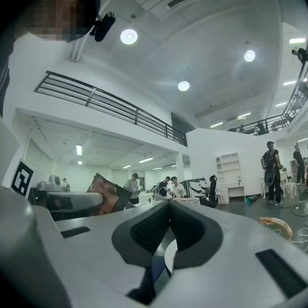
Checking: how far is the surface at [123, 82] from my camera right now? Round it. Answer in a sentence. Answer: The distance between the lens and the surface at [123, 82] is 3.8m.
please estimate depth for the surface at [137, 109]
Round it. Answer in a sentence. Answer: The photo places the surface at [137, 109] at a depth of 3.8m.
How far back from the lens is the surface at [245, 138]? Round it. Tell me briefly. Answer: From the lens, the surface at [245, 138] is about 3.2m away.
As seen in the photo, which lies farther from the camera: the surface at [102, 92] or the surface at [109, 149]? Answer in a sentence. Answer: Given the surface at [102, 92] and the surface at [109, 149], the farther one from the lens is the surface at [109, 149].
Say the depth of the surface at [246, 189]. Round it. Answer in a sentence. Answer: In this image, the depth of the surface at [246, 189] is roughly 2.7m.
